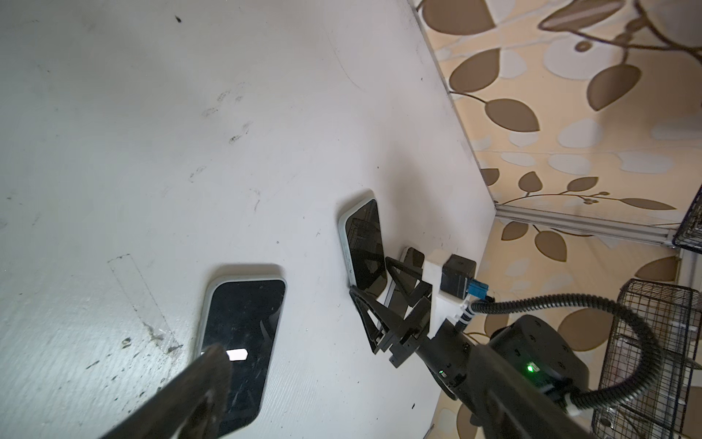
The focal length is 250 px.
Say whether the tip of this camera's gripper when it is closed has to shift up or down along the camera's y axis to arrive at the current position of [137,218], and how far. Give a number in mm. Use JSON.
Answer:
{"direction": "up", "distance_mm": 52}

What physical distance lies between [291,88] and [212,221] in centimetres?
13.5

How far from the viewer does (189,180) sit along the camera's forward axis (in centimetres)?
18.7

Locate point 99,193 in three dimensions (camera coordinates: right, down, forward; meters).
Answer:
(-0.159, -0.016, 0.154)

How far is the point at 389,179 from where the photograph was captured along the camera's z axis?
1.194 feet

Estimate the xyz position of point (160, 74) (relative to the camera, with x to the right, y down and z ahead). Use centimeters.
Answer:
(-12.8, -9.2, 16.5)

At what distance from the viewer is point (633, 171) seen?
47.7 centimetres

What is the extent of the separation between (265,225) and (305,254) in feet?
0.200

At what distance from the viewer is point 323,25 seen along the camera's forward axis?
245 mm

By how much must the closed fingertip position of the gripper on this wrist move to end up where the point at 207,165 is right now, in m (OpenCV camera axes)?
(-0.112, -0.091, 0.100)

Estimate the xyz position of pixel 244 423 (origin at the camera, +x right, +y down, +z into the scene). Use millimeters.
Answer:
(-109, 195, 249)

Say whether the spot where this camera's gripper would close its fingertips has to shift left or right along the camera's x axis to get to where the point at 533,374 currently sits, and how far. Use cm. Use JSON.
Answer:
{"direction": "right", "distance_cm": 16.5}

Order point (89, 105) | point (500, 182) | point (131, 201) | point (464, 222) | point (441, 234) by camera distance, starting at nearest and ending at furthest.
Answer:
point (89, 105), point (131, 201), point (441, 234), point (464, 222), point (500, 182)

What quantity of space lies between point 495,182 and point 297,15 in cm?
68.6

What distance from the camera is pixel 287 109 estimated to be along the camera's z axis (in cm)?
23.3

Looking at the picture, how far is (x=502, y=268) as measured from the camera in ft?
2.617

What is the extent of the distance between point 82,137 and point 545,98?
1.898 ft

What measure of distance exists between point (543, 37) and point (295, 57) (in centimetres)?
34.5

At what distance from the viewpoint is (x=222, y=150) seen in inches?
7.87

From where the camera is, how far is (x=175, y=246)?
18.8cm

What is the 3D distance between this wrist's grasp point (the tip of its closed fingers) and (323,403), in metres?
0.322

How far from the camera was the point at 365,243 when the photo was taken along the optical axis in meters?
0.336

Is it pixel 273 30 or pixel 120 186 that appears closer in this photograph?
pixel 120 186

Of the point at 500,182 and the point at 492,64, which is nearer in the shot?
the point at 492,64

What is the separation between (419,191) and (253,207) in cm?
29.8

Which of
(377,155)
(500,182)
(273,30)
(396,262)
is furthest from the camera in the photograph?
(500,182)

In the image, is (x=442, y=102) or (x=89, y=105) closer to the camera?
(x=89, y=105)
